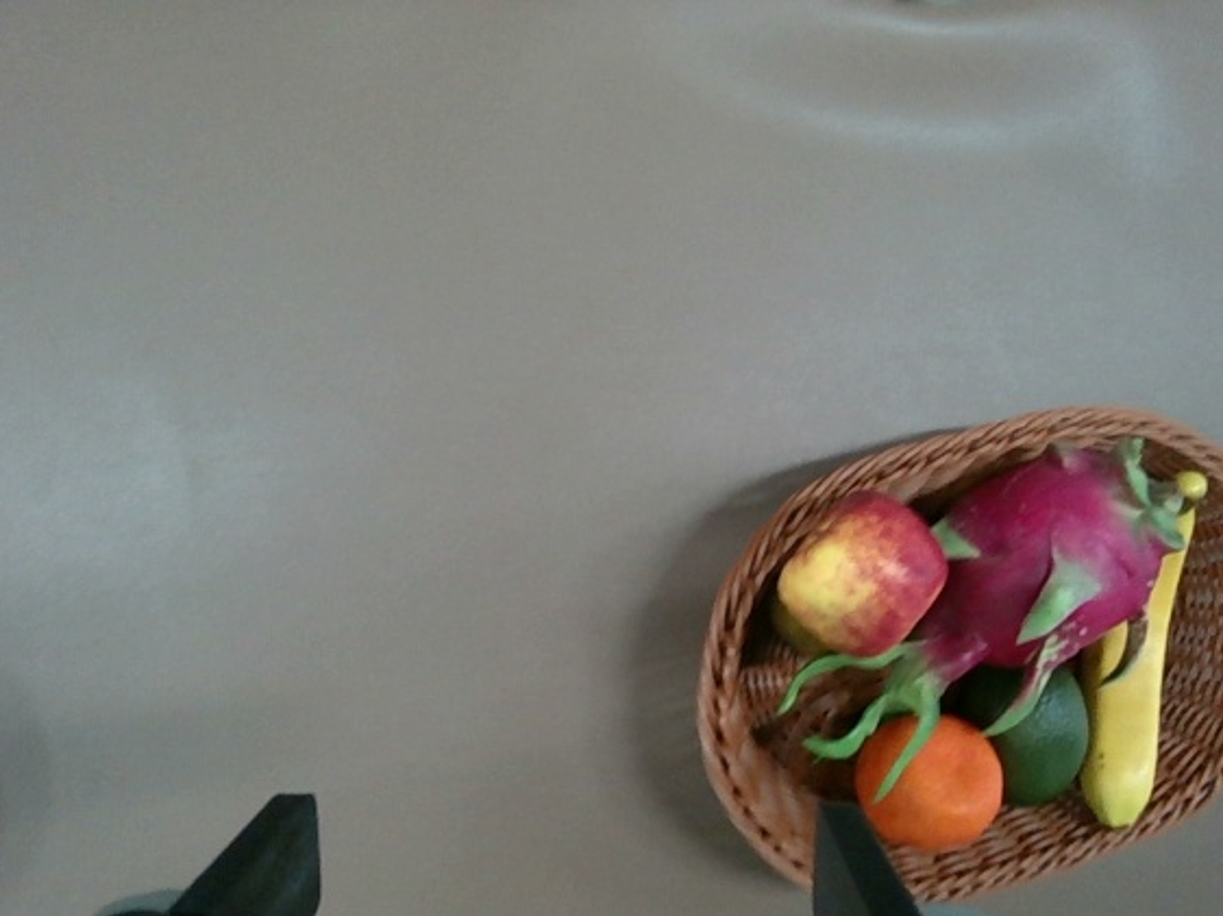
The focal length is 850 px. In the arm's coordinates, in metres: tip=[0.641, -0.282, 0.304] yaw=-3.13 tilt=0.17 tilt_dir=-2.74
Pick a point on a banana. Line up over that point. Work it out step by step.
Banana: at (1123, 664)
Going straight down, the gripper lands at: (516, 632)
Gap right in the picture ≈ 0.300 m
Gap up in the picture ≈ -0.016 m
Picture right, in the arm's axes = (cos(yaw), sin(yaw)) = (cos(-3.13), sin(-3.13)) = (-1.000, -0.012)
Picture up, in the arm's axes = (-sin(yaw), cos(yaw)) = (0.012, -1.000)
Move = gap right × picture right + gap up × picture up = 0.300 × (-1.000, -0.012) + (-0.016) × (0.012, -1.000) = (-0.300, 0.012) m
New position = tip + move = (0.641, -0.282) + (-0.300, 0.012) = (0.341, -0.270) m
Distance to move = √((-0.300)² + 0.012²) = 0.300 m
Lined up before the move (within 0.02 m)? 0.300 ≥ 0.02, so no
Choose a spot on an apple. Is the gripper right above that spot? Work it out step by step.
Apple: at (867, 571)
Going straight down, the gripper lands at: (516, 632)
Gap right in the picture ≈ 0.145 m
Gap up in the picture ≈ 0.038 m
Picture right, in the arm's axes = (cos(yaw), sin(yaw)) = (cos(-3.13), sin(-3.13)) = (-1.000, -0.012)
Picture up, in the arm's axes = (-sin(yaw), cos(yaw)) = (0.012, -1.000)
Move = gap right × picture right + gap up × picture up = 0.145 × (-1.000, -0.012) + 0.038 × (0.012, -1.000) = (-0.145, -0.040) m
New position = tip + move = (0.641, -0.282) + (-0.145, -0.040) = (0.496, -0.322) m
Distance to move = √((-0.145)² + (-0.040)²) = 0.150 m
Lined up (within 0.02 m)? 0.150 ≥ 0.02, so no
